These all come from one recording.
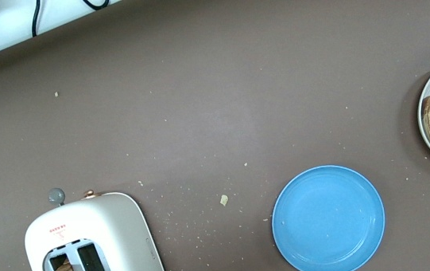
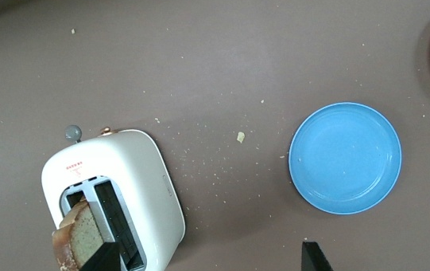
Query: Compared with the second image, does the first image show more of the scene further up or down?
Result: up
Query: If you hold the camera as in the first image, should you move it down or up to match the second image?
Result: down
